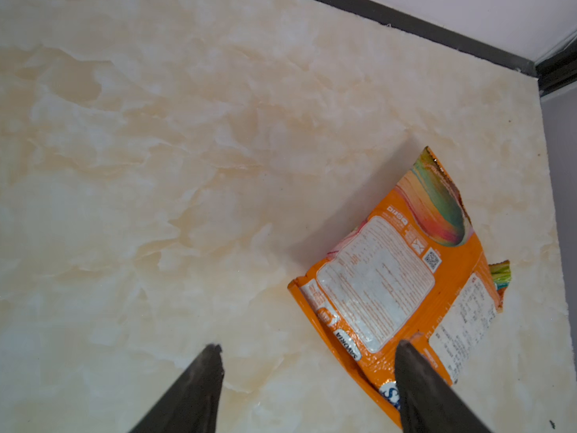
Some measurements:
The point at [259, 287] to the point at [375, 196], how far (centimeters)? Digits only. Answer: 11.1
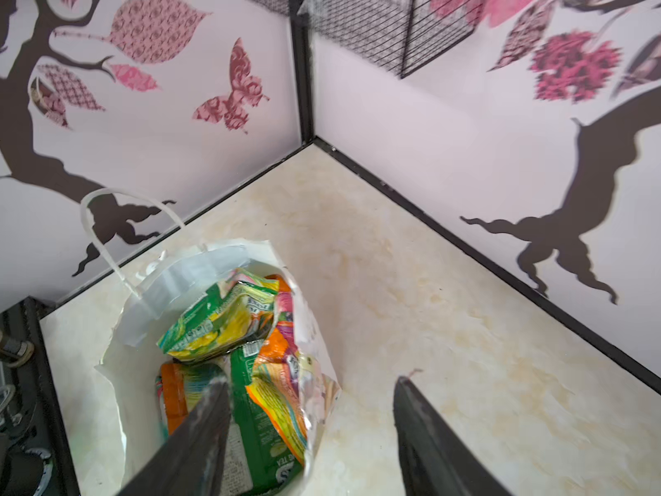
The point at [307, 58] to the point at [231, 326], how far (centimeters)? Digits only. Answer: 61.2
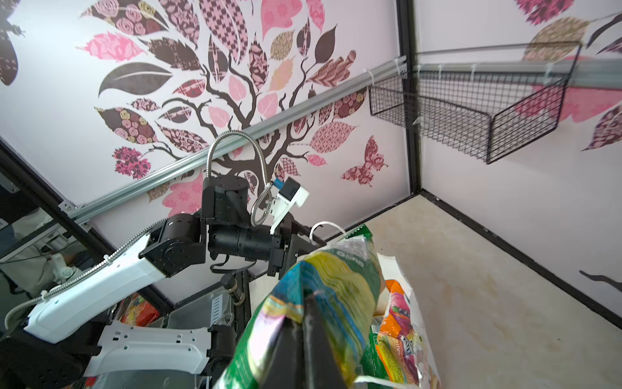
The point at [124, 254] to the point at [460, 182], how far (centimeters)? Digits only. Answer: 86.3
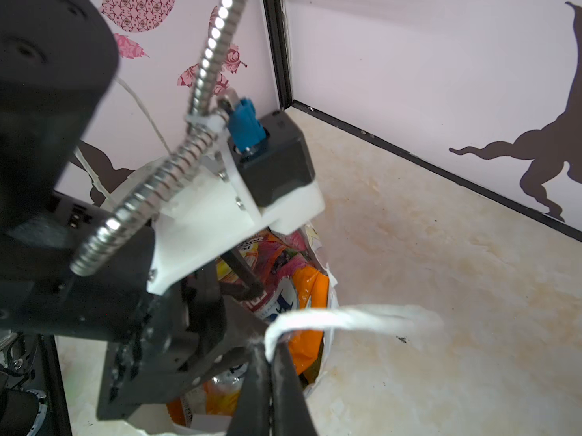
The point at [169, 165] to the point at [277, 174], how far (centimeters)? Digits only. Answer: 4.4
